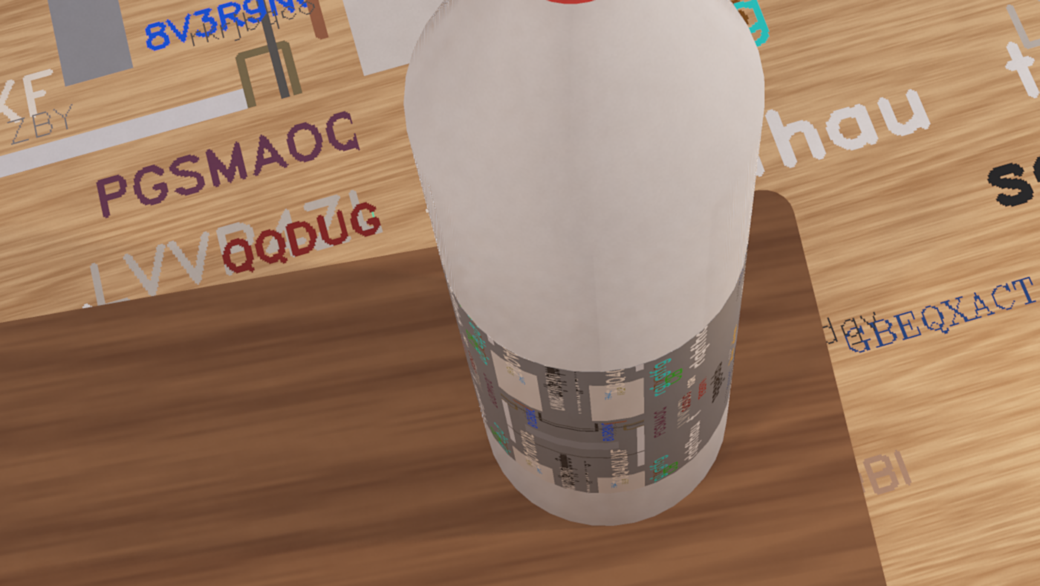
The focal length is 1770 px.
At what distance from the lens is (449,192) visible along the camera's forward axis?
1.381ft

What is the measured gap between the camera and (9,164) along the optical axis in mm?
703

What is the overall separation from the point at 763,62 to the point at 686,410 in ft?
0.68

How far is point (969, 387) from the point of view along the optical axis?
64.0 centimetres

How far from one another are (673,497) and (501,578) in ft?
0.22

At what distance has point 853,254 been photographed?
66.4cm

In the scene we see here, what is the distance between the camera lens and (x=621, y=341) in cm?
46.8

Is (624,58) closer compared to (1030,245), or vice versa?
(624,58)

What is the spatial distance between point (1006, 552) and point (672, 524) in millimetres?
116

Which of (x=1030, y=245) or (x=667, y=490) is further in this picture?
(x=1030, y=245)

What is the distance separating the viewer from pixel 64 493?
0.65 metres

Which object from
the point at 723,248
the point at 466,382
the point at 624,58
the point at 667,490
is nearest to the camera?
the point at 624,58

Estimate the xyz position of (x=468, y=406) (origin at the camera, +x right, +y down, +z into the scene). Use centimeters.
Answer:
(-1.9, 4.1, 65.0)

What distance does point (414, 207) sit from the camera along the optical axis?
68.4 centimetres

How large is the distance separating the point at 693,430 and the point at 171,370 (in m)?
0.21

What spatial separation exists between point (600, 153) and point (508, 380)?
5.26 inches

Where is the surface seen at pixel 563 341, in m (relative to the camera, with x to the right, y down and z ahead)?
(0.011, 0.013, 0.468)

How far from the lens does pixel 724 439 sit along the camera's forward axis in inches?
25.12

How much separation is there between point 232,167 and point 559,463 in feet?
0.68

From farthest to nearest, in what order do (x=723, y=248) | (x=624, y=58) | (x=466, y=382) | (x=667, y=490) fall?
1. (x=466, y=382)
2. (x=667, y=490)
3. (x=723, y=248)
4. (x=624, y=58)

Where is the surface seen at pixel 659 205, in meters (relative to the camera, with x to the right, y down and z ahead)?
(0.032, -0.020, 0.410)

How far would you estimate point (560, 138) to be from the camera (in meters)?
0.40

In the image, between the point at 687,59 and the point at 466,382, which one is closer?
the point at 687,59
